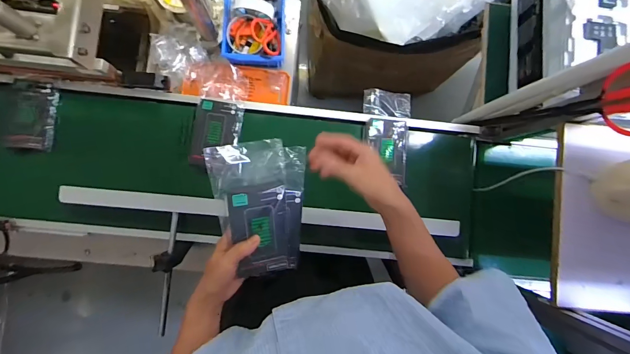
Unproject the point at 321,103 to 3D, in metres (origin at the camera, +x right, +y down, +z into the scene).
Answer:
(0.031, -0.333, 1.555)

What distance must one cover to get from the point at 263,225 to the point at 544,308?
494 millimetres

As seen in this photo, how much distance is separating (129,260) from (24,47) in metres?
0.44

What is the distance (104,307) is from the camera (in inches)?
61.57

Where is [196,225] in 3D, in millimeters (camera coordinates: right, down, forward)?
(-238, 97, 693)

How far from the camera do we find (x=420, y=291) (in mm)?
483

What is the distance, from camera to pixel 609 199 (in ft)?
1.86

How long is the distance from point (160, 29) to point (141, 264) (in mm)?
513

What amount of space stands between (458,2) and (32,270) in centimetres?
173.4

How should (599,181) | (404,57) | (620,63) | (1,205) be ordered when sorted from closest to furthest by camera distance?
(620,63) → (599,181) → (1,205) → (404,57)

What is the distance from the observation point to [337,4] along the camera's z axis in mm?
963

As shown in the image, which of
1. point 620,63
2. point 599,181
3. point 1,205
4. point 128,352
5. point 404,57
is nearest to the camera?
point 620,63

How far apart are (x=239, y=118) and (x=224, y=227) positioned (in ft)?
1.00

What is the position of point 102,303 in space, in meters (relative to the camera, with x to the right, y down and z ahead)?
(-0.966, 0.573, 1.561)

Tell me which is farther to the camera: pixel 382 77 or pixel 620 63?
pixel 382 77

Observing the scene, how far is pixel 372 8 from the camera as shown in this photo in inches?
36.62

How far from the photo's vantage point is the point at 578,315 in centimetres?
53.2

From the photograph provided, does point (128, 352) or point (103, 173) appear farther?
point (128, 352)

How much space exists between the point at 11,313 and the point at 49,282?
0.488ft

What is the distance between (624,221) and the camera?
1.847 feet

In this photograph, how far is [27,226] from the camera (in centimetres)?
67.4

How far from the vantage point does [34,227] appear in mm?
677
